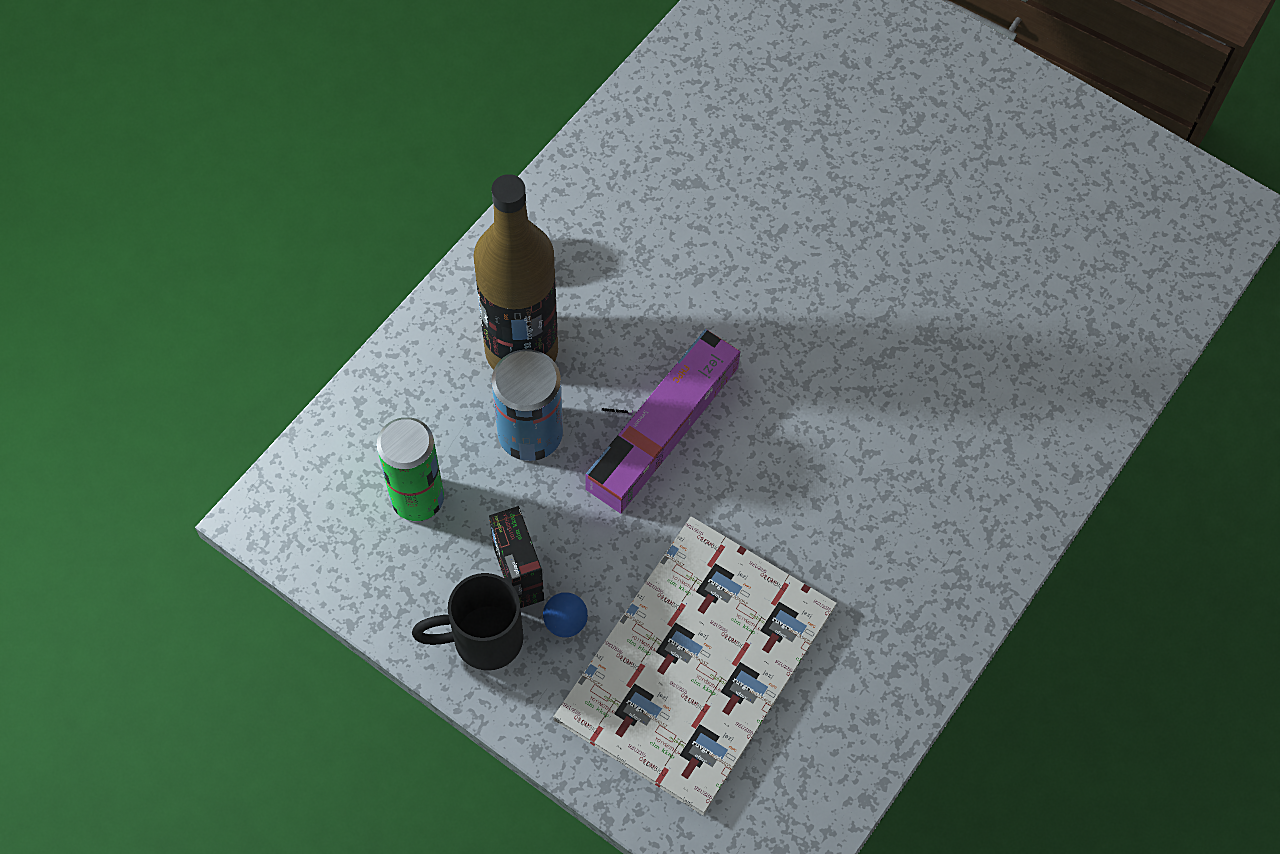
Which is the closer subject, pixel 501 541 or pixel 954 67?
pixel 501 541

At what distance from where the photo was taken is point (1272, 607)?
2.465 meters

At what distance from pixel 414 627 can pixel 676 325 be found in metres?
0.438

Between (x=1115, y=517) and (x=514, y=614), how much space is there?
1077 millimetres

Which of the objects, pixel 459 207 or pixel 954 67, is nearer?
pixel 954 67

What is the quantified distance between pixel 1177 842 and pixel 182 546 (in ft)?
4.423

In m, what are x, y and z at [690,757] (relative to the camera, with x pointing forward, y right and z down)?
(1.711, 0.047, 0.306)

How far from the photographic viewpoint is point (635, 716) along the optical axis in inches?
68.00

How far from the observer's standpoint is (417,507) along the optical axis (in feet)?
5.864

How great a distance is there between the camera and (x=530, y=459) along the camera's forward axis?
72.63 inches

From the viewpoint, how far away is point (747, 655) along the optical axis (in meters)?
1.755

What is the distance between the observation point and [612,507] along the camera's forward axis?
1830 millimetres

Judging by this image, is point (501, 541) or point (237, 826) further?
point (237, 826)

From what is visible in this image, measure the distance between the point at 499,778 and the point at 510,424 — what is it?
0.722 metres

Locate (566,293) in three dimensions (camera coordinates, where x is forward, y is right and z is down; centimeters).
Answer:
(193.7, -7.7, -14.0)

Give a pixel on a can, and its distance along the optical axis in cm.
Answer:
(411, 468), 170.6 cm

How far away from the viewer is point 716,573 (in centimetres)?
179.1

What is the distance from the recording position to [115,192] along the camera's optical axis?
8.893 feet

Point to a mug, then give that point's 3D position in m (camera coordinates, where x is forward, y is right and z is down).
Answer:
(479, 618), at (1.776, -0.154, 0.184)
